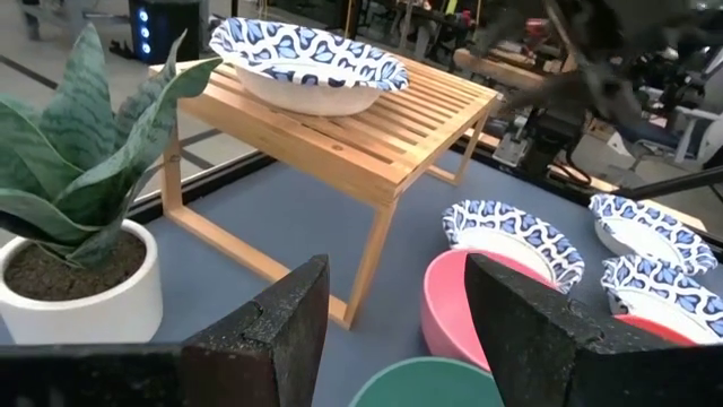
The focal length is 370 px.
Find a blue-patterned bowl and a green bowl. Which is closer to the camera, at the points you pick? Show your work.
Blue-patterned bowl: pixel (486, 225), depth ≈ 52.7 cm
Green bowl: pixel (423, 382), depth ≈ 25.9 cm
Comparison: 25.9 < 52.7
Closer to the camera: green bowl
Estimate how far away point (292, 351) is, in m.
0.067
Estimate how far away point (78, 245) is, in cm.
23.2
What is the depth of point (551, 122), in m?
0.664
